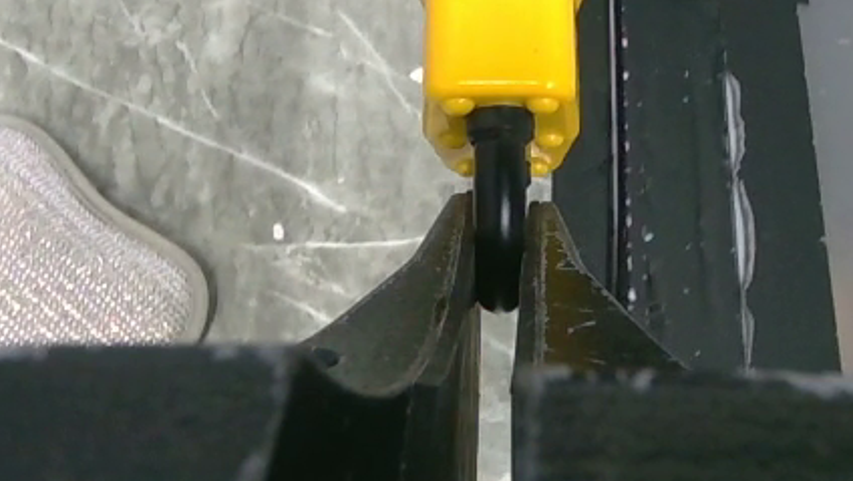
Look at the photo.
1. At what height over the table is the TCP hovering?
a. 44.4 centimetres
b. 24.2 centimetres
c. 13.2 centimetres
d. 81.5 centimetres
b
